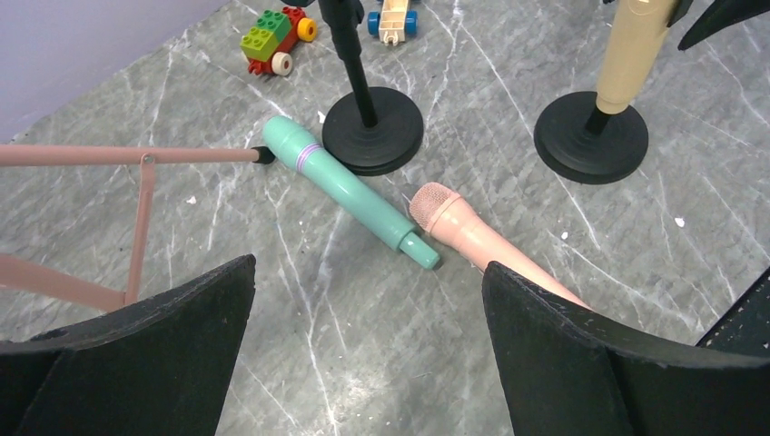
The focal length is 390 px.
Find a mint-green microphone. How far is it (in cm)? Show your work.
Position in the image: (350, 191)
Endpoints: (340, 206), (361, 182)
Span in the image = sqrt((361 - 340)^2 + (206 - 182)^2) = 32 px
Real span: about 3.2 cm
Depth = focal length * real span / span in the image = 390 * 3.2 / 32 = 39.0 cm
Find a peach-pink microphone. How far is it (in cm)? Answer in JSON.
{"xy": [472, 234], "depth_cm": 34.6}
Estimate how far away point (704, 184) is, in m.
0.376
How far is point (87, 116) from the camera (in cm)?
52.2
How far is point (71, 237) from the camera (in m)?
0.444
